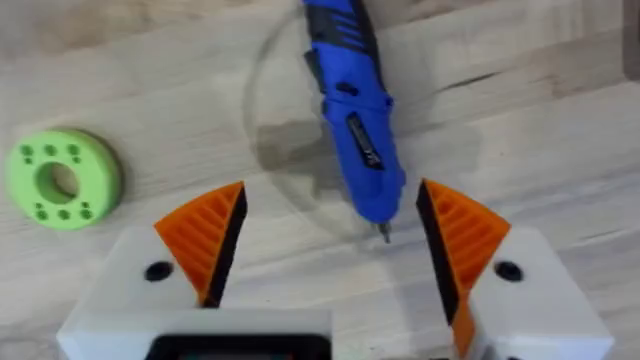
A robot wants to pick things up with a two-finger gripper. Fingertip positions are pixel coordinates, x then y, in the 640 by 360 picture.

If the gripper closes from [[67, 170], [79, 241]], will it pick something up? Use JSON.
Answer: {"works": true}

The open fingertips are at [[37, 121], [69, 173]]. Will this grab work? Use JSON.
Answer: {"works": true}

